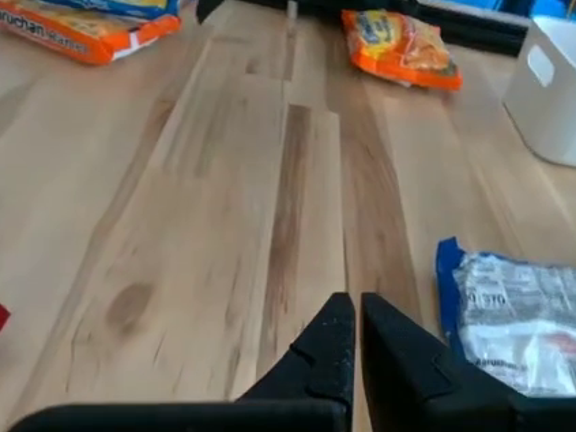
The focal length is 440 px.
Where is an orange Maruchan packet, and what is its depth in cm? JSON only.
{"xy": [396, 45], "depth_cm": 43.6}
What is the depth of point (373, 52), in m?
0.426
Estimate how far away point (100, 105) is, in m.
0.327
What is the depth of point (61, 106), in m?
0.316
